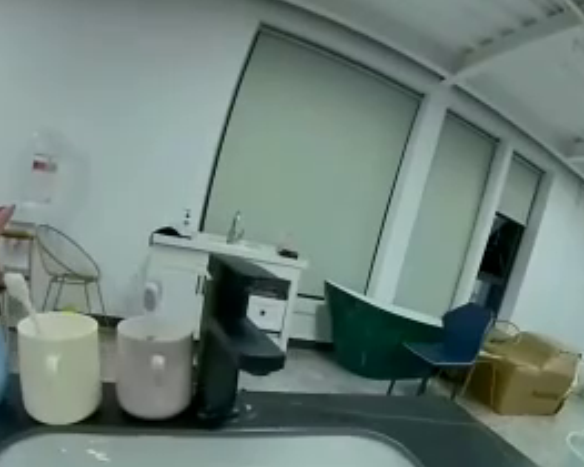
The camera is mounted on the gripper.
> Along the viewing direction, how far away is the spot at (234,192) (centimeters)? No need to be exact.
292
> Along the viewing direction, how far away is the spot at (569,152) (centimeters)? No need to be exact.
311
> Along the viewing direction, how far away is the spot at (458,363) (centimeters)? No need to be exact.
188
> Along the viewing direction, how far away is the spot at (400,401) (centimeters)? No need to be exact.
46
